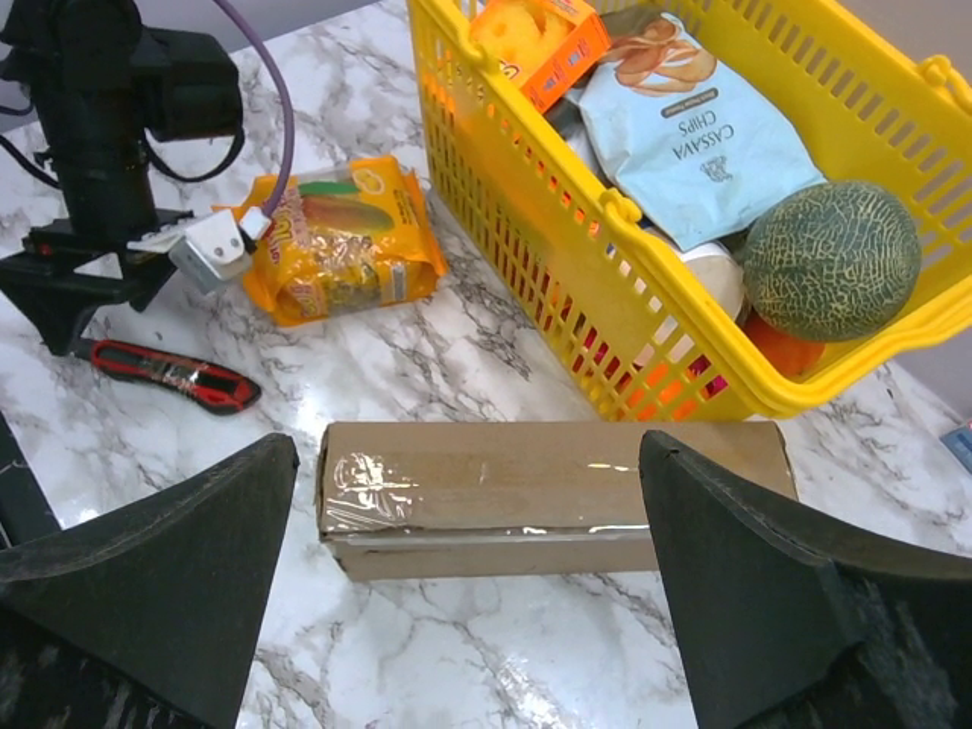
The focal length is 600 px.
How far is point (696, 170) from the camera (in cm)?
50.2
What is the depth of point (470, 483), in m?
0.312
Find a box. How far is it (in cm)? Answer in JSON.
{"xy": [419, 500], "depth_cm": 30.5}
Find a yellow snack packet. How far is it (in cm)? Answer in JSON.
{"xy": [350, 243], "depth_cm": 51.6}
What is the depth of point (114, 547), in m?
0.078
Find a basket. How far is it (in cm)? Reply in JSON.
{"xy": [878, 117], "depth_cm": 47.9}
